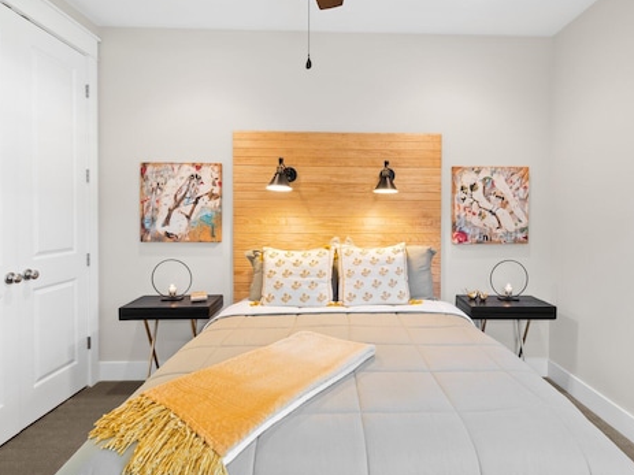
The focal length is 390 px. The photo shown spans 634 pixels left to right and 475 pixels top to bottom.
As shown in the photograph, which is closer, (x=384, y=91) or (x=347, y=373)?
(x=347, y=373)

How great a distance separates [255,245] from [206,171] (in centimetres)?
69

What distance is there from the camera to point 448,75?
9.94ft

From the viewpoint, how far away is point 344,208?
3.13 meters

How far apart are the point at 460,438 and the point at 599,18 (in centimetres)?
284

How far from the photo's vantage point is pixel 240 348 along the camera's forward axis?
6.39ft

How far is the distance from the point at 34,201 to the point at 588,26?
387cm

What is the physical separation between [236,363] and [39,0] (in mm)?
2588

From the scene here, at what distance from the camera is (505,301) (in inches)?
112

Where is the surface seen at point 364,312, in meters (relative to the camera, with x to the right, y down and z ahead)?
(0.32, 0.49, 2.58)

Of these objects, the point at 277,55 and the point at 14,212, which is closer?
the point at 14,212

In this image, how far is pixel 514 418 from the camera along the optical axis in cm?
124

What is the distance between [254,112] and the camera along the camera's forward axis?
10.3 ft

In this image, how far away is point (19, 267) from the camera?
2.54 metres

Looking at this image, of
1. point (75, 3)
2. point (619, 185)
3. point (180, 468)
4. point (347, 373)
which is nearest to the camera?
point (180, 468)

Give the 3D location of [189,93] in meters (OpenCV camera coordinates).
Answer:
(-0.99, -1.14, 3.14)

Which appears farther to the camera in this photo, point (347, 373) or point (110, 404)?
point (110, 404)

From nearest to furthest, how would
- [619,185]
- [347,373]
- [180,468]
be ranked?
[180,468] < [347,373] < [619,185]

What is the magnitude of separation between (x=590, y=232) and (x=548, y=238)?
0.51 m

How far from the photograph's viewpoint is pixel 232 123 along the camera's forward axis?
3145mm

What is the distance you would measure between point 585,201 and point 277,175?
87.0 inches

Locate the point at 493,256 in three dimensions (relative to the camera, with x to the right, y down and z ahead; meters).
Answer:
(1.45, 0.15, 3.11)

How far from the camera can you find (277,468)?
1142mm
